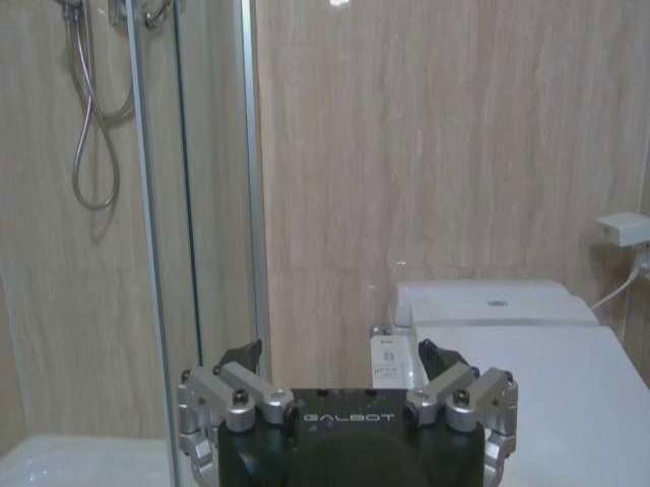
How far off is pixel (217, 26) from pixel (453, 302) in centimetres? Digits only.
73.8

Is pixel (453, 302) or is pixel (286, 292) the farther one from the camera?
pixel (286, 292)

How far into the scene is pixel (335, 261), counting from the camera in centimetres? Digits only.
96.7

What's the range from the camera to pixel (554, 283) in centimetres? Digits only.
81.8

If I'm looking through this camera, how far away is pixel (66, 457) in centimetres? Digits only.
107.5

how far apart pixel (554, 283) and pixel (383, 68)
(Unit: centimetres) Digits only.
61.4

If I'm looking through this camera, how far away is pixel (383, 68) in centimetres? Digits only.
92.0

